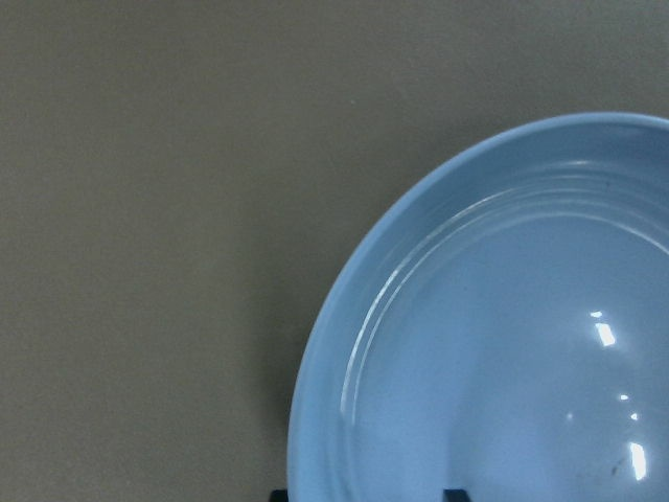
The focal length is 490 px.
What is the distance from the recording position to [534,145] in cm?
15.4

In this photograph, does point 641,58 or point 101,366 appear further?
point 641,58

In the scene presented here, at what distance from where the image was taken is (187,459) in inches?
6.02

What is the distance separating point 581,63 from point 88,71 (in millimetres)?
164

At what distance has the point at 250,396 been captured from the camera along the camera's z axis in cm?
15.6

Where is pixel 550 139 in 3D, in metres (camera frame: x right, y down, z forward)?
(0.068, -0.036, 0.154)

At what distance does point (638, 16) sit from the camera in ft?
0.572

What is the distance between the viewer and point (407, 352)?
158mm

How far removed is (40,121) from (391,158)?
109mm

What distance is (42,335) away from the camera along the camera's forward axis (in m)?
0.147

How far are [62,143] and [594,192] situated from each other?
16.9 centimetres

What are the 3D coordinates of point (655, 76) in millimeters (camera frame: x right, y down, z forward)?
(116, -64, 175)

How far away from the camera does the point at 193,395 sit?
153 millimetres

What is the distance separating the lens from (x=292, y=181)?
0.515 ft

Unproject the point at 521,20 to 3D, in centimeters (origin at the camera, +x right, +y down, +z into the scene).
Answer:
(6.4, -8.1, 16.8)

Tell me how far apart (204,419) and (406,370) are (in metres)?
0.066

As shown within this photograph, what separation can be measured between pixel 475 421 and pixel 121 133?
0.478 feet

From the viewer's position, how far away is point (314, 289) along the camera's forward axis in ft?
0.519

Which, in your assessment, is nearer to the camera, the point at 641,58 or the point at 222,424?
the point at 222,424
